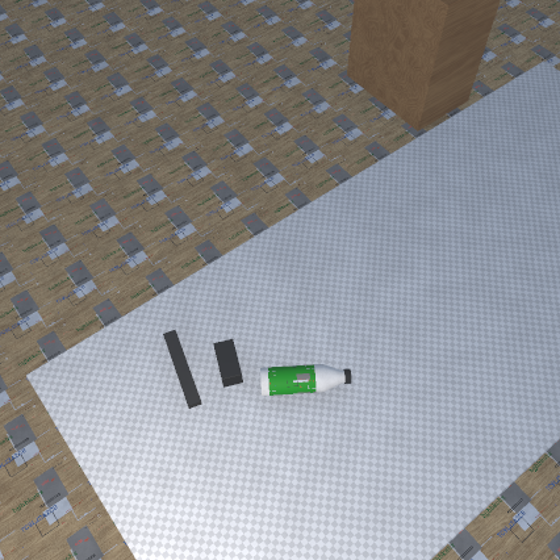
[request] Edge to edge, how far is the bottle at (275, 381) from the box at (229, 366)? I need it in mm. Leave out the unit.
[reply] 37
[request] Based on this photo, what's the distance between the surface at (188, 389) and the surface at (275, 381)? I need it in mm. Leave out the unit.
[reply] 178
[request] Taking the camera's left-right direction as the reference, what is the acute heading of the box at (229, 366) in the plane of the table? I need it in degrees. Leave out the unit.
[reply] 75
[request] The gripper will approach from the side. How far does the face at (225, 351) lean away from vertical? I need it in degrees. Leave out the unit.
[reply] 90
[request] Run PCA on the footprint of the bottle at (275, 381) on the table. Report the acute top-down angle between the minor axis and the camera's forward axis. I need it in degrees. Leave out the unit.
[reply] 3
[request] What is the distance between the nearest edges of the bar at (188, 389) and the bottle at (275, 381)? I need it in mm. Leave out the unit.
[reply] 120
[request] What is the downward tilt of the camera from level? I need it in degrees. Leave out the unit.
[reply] 57
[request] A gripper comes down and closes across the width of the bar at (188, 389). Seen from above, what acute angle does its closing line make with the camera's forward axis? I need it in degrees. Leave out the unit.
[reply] 68
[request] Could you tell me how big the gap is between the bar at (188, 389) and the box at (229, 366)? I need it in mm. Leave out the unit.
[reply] 51
